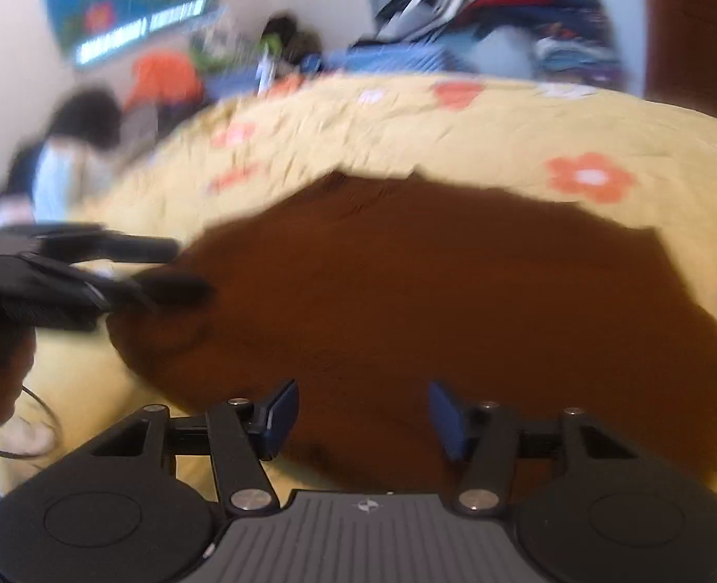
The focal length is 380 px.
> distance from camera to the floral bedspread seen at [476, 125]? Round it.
Somewhere near 46 cm.
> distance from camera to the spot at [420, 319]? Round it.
Somewhere near 24 cm.
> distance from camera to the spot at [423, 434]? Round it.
Somewhere near 18 cm.
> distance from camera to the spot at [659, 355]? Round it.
Somewhere near 17 cm.
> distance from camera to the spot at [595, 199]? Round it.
Somewhere near 30 cm.
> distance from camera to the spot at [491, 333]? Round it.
Somewhere near 22 cm.
